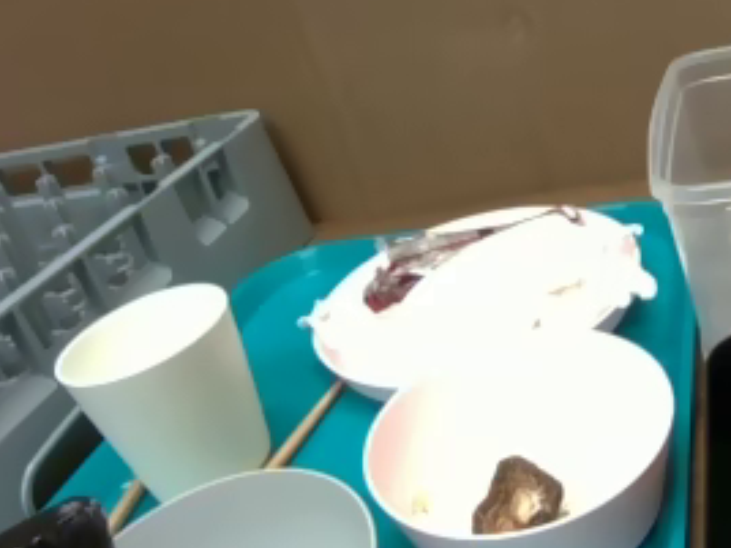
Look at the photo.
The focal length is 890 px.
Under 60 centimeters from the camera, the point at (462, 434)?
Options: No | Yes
Yes

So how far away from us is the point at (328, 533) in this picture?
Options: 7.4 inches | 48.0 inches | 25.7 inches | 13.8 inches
13.8 inches

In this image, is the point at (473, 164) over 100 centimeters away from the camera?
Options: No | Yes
No

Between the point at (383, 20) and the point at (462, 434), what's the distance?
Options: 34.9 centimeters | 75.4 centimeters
34.9 centimeters

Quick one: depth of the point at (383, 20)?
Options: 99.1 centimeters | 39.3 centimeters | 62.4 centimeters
62.4 centimeters

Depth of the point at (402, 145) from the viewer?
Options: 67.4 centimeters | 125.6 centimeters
67.4 centimeters

